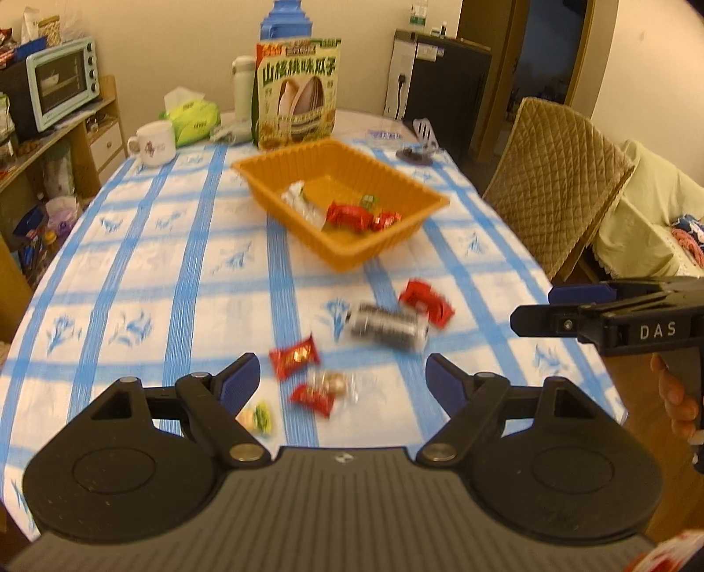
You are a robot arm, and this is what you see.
How far does the tissue pack near (194, 119) sit from the red packet near (426, 302) in millimeters? No need to be exact. Digits only.

678

Can you tell if the surface at (450, 106) is closer to the camera than the red packet near (426, 302)? Answer yes or no.

no

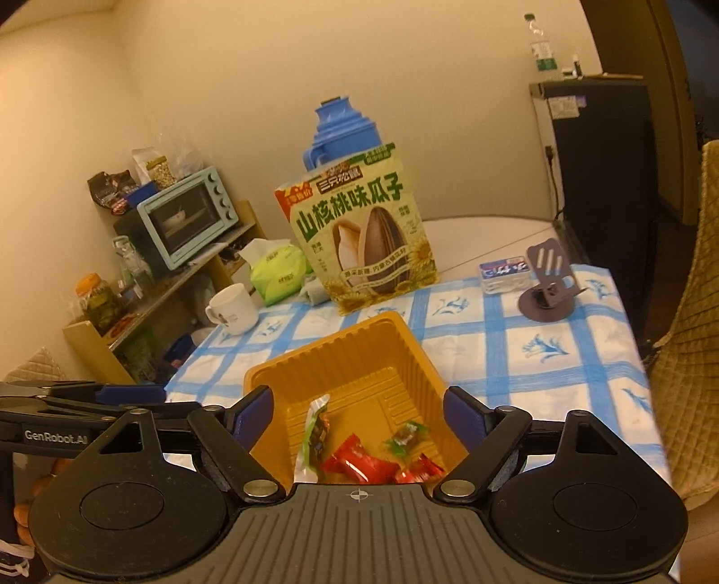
How far does the blue thermos near (342, 130) sit from the surface at (329, 66) in millimeters? No need to be exact. Digits only.

710

Can you tell if the grey phone stand near (548, 288) is closer to the camera than the smaller red candy near (423, 470)? Answer yes or no.

no

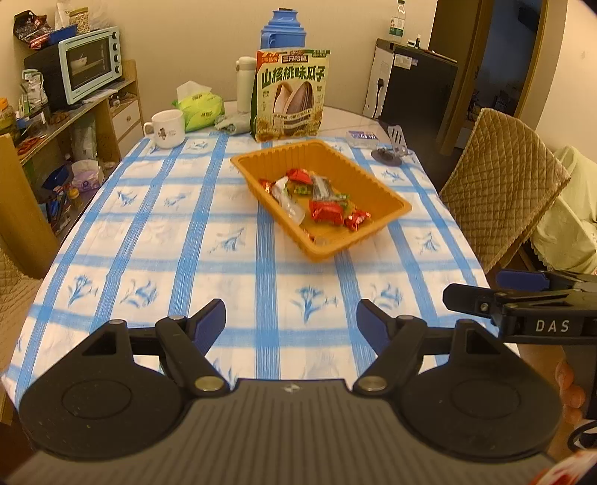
How far does the large sunflower-seed bag near (291, 95) sit from the toaster oven near (91, 63) in millimeters? No need to be exact. Digits only.

1059

